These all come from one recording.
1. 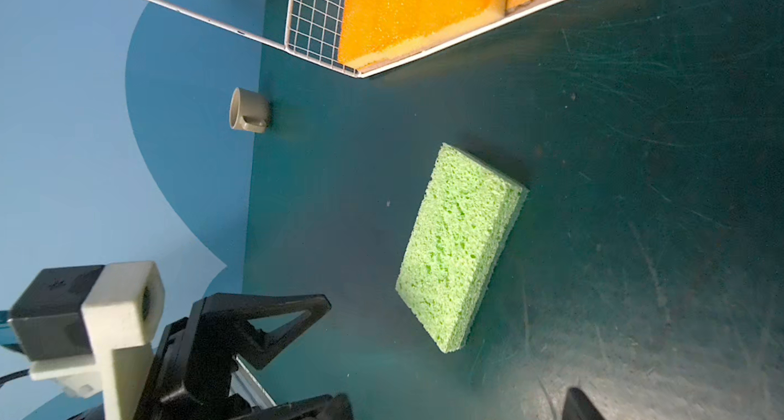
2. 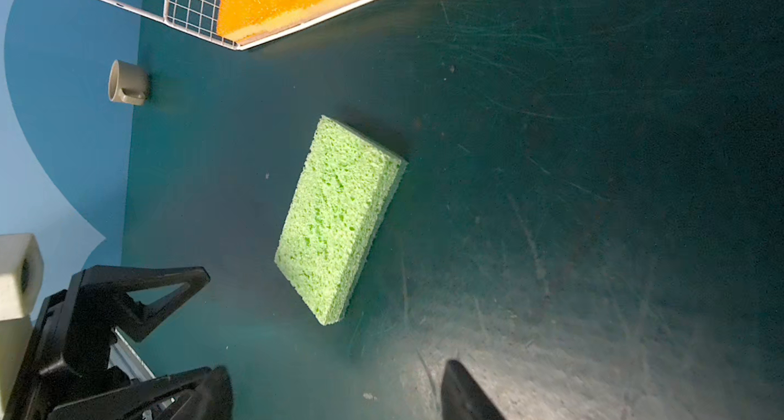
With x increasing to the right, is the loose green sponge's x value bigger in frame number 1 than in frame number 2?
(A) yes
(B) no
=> (A)
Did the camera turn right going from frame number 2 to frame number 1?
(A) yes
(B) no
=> (B)
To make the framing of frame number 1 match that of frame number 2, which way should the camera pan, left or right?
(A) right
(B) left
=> (A)
